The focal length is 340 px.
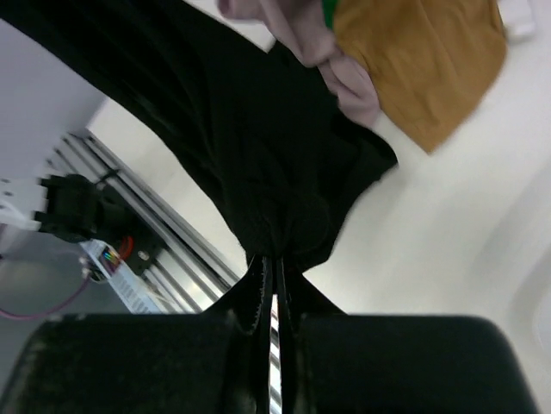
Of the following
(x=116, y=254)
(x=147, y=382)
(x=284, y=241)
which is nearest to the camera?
(x=147, y=382)

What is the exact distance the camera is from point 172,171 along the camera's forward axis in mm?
573

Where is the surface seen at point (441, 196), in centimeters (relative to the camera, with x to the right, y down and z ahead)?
(18.8, -1.7, 38.8)

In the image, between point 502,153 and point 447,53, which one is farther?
point 447,53

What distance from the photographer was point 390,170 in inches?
16.29

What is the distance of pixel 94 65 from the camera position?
184 mm

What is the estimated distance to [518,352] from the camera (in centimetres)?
32.3

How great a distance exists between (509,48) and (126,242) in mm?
601

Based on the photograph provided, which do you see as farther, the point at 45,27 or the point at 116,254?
the point at 116,254

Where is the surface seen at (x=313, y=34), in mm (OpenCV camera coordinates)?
(47, -235, 448)

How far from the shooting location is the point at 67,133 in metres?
0.74

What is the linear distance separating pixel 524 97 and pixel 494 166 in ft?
0.29

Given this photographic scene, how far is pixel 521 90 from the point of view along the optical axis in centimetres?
38.3

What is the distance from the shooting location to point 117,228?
532mm

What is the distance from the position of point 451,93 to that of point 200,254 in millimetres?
398

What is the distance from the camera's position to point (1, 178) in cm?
41.3

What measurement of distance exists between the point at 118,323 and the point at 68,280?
0.69 metres

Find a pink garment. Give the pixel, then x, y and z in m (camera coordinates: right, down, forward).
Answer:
(344,74), at (0.088, -0.182, 0.449)
